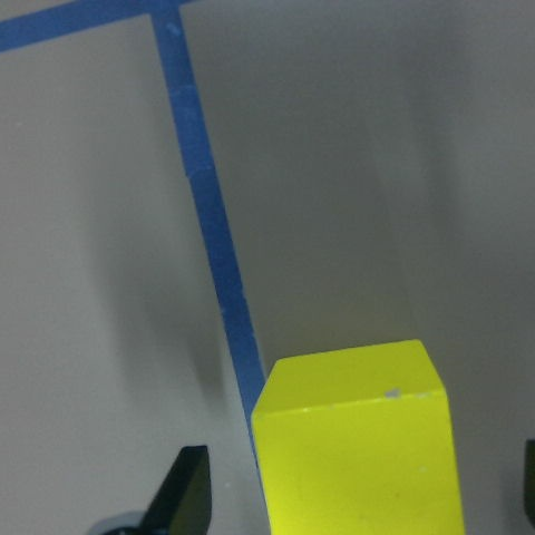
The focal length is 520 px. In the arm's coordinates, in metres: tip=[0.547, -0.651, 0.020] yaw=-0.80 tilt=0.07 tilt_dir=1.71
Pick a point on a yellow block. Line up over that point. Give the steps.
Yellow block: at (353, 447)
Where the gripper would land: (364, 454)
Gap right in the picture ≈ -0.002 m
Gap up in the picture ≈ 0.013 m
Picture right, in the arm's axes = (cos(yaw), sin(yaw)) = (cos(-0.80), sin(-0.80)) = (0.697, -0.717)
Picture up, in the arm's axes = (-sin(yaw), cos(yaw)) = (0.717, 0.697)
Move = gap right * picture right + gap up * picture up = -0.002 * (0.697, -0.717) + 0.013 * (0.717, 0.697) = (0.008, 0.010) m
New position = tip + move = (0.547, -0.651) + (0.008, 0.010) = (0.555, -0.641) m
Distance to move = sqrt(0.008^2 + 0.010^2) = 0.013 m
Lined up before the move (within 0.02 m)? 0.013 < 0.02, so yes
